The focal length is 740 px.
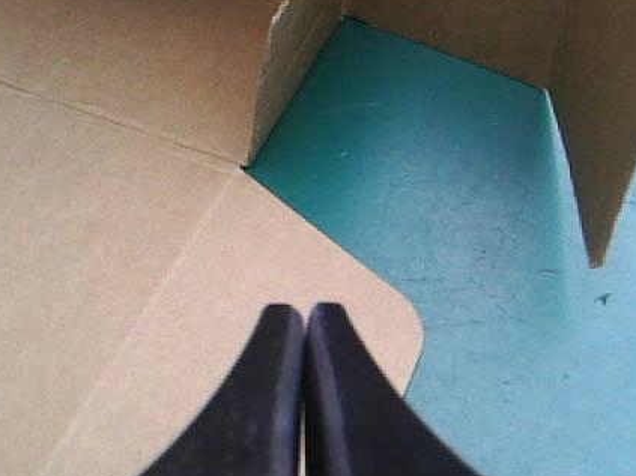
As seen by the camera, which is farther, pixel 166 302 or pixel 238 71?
pixel 238 71

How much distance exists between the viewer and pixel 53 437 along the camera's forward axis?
257 mm

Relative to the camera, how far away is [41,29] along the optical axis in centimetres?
35.6

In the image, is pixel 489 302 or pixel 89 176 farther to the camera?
pixel 89 176

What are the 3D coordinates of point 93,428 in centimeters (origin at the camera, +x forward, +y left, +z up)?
(25.8, 7.6, -6.4)

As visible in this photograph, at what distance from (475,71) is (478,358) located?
0.129 metres

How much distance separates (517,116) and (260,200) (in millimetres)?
112

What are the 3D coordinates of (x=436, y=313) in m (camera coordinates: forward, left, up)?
(0.269, -0.042, -0.026)

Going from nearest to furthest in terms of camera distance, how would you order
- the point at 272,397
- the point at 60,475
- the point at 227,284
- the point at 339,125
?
1. the point at 272,397
2. the point at 60,475
3. the point at 227,284
4. the point at 339,125

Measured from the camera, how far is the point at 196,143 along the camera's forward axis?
12.36 inches

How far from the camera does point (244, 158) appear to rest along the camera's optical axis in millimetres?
308

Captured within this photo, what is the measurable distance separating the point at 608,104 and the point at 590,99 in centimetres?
2.0

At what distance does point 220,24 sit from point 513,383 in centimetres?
20.8

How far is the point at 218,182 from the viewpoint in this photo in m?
0.303

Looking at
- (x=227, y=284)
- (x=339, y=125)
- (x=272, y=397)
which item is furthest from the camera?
(x=339, y=125)

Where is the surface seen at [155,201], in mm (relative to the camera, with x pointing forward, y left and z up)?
(301, 66, 15)

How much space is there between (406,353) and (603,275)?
0.076 meters

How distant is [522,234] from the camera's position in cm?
28.2

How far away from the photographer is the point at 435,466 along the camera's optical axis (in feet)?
0.254

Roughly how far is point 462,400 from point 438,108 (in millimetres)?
123

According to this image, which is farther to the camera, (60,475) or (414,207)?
(414,207)

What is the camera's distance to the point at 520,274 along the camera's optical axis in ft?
0.901

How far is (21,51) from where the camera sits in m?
0.349
